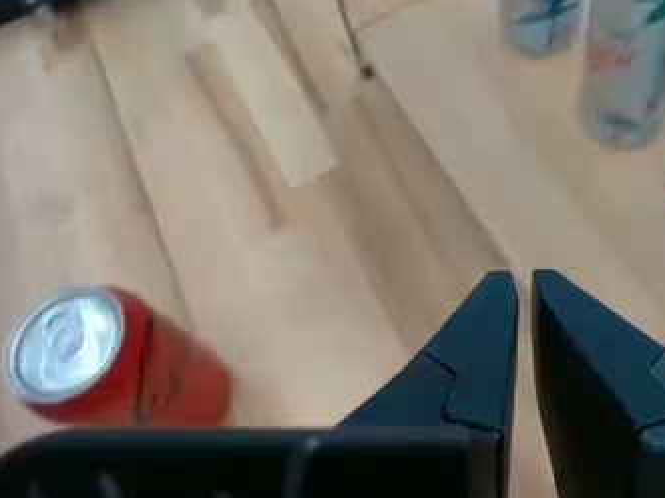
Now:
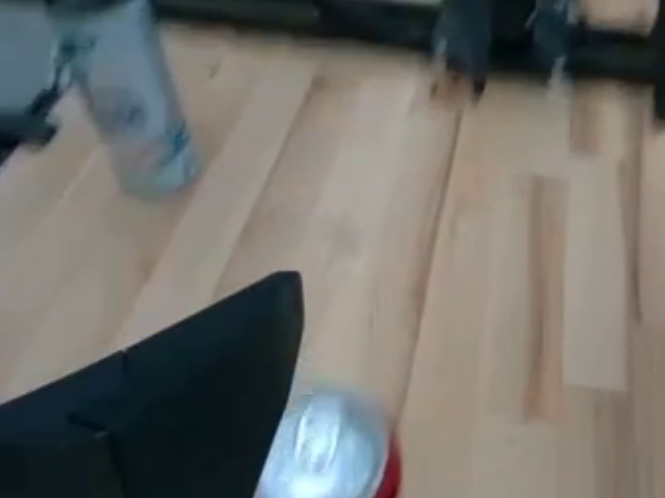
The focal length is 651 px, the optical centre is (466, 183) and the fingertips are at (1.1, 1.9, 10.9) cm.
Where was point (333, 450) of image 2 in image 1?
[81, 329]
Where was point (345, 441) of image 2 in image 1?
[87, 318]
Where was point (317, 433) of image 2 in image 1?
[63, 325]
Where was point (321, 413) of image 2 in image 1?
[59, 315]
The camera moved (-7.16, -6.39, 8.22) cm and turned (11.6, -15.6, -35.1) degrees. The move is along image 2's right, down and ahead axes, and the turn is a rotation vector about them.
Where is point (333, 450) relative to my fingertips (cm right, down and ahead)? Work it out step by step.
In image 1: (81, 329)
Lens distortion: small
With the camera's turn undone = (81, 329) rotated by (-11.6, 15.6, 35.1) degrees = (227, 258)
Disparity in y = 258 − 450 = -192 px
Pixels from centre = 258 − 183 = 75 px
Depth = (focal length × move down − pixels from centre × move ahead) ÷ disparity = (651 × (-6.39) − 75 × 8.22) ÷ (-192) = (-4159.89 − 616.5) ÷ (-192) = -4776.39 ÷ (-192) = 24.9 cm
Right of the camera = (x − centre x) × depth ÷ focal length = (333 − 466) × 24.9 ÷ 651 = -5.1 cm
Down from the camera = (y − centre y) × depth ÷ focal length = (450 − 183) × 24.9 ÷ 651 = 10.2 cm
Offset = (right, down, depth) − fingertips = (-5.1, 10.2, 24.9) − (1.1, 1.9, 10.9) = (-6.2, 8.3, 14.0) cm
Would closing now pinch that exact spot? no
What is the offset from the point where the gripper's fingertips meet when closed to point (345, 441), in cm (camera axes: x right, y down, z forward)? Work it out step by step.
In image 1: (87, 318)
Lens distortion: small
With the camera's turn undone = (87, 318) rotated by (-11.6, 15.6, 35.1) degrees = (237, 254)
Disparity in y = 254 − 441 = -187 px
Pixels from centre = 254 − 183 = 71 px
Depth = (focal length × move down − pixels from centre × move ahead) ÷ disparity = (651 × (-6.39) − 71 × 8.22) ÷ (-187) = (-4159.89 − 583.62) ÷ (-187) = -4743.51 ÷ (-187) = 25.4 cm
Right of the camera = (x − centre x) × depth ÷ focal length = (345 − 466) × 25.4 ÷ 651 = -4.7 cm
Down from the camera = (y − centre y) × depth ÷ focal length = (441 − 183) × 25.4 ÷ 651 = 10.1 cm
Offset = (right, down, depth) − fingertips = (-4.7, 10.1, 25.4) − (1.1, 1.9, 10.9) = (-5.8, 8.2, 14.5) cm
Would closing now pinch that exact spot? no
